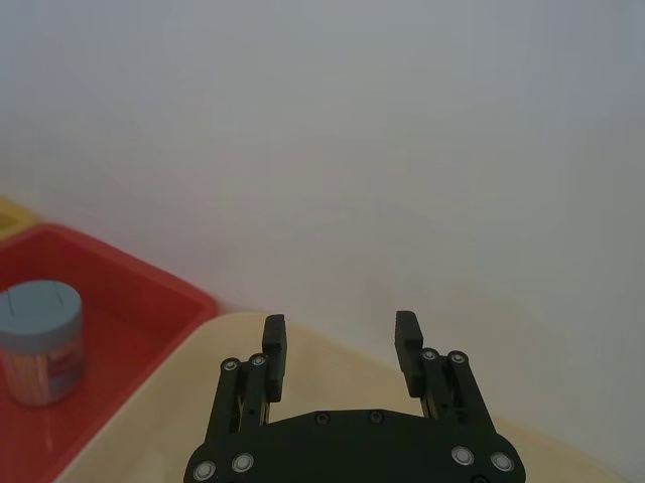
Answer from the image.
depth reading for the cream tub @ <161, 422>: 27 centimeters
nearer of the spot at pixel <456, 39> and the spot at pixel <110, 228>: the spot at pixel <456, 39>
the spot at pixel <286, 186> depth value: 25 centimeters
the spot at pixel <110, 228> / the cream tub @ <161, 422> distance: 17 centimeters
